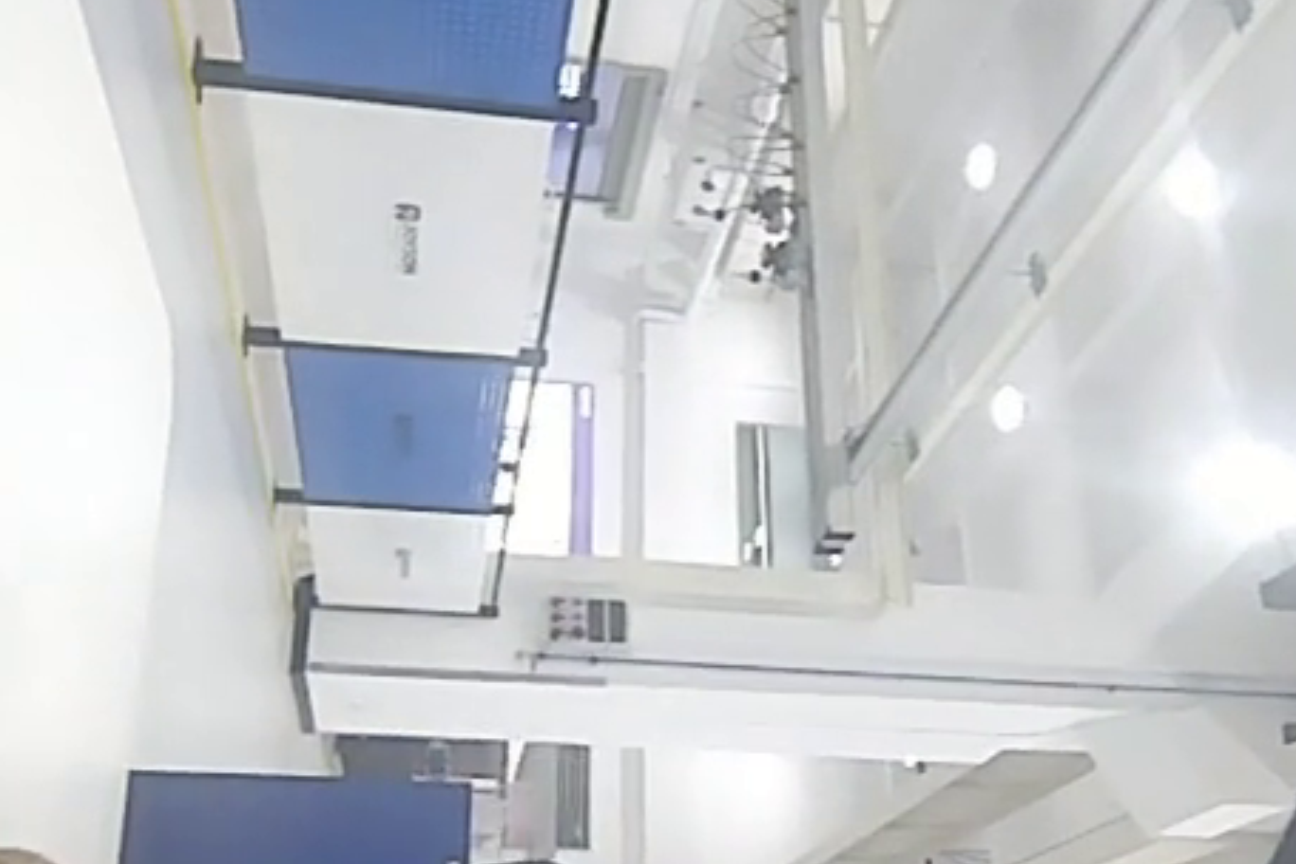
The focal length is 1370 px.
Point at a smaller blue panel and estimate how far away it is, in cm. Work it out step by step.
Pixel: (390, 436)
Endpoints: (290, 421), (505, 439)
Span in pixels = √((505 - 290)² + (439 - 421)²) = 216 px
Real span ≈ 82.3 cm
Distance = focal length × real span / span in pixels = 1370 × 82.3 / 216 = 522.0 cm
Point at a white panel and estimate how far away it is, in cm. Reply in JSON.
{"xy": [402, 225], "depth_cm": 424.9}
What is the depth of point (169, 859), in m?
0.728
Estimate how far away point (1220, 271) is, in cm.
535.7
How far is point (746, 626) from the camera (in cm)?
635.2
